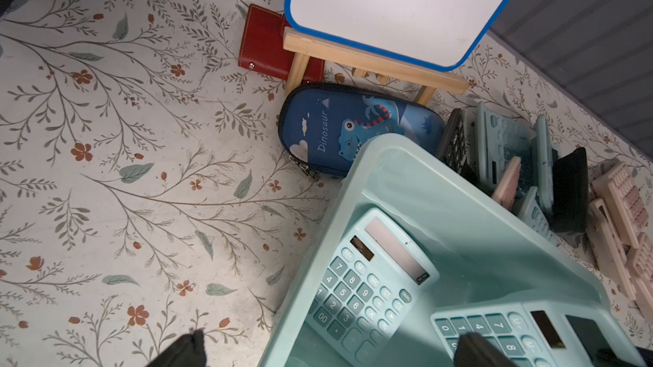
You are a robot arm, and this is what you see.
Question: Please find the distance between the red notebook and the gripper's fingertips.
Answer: 32.1 cm.

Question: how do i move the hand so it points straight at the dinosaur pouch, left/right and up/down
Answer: Right 0.9 cm / up 2.1 cm.

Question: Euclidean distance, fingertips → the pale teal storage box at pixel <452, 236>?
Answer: 24.7 cm.

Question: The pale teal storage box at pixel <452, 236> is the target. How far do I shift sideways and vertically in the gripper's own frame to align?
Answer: Right 14.1 cm / down 8.5 cm.

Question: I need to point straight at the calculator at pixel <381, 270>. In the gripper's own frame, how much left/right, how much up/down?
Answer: Right 6.5 cm / down 12.8 cm.

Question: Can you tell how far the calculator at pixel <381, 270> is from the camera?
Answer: 31.4 cm.

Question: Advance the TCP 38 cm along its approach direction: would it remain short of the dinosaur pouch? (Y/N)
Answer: N.

